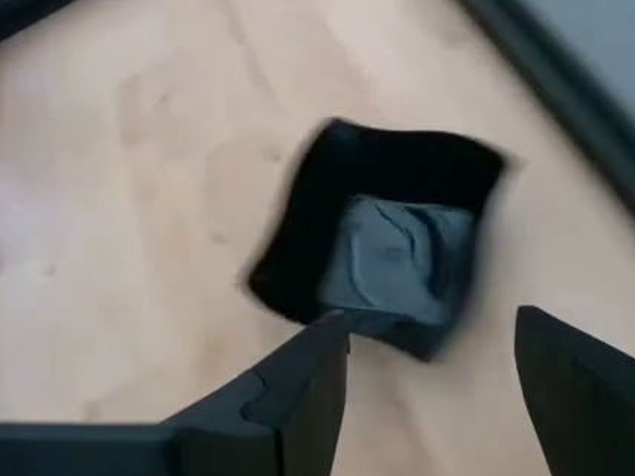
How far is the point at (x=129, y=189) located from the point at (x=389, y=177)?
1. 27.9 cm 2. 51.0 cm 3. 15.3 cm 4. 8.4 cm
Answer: 3
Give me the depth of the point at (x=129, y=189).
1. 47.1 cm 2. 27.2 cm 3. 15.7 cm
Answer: 2
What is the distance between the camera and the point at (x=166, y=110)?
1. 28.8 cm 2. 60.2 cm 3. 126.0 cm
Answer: 1
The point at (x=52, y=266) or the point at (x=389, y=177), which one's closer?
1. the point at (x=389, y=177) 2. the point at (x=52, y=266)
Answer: 1
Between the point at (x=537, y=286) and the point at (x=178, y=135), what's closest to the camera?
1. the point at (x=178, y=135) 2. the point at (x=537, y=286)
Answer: 2
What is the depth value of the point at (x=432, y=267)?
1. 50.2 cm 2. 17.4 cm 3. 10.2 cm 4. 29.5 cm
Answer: 2
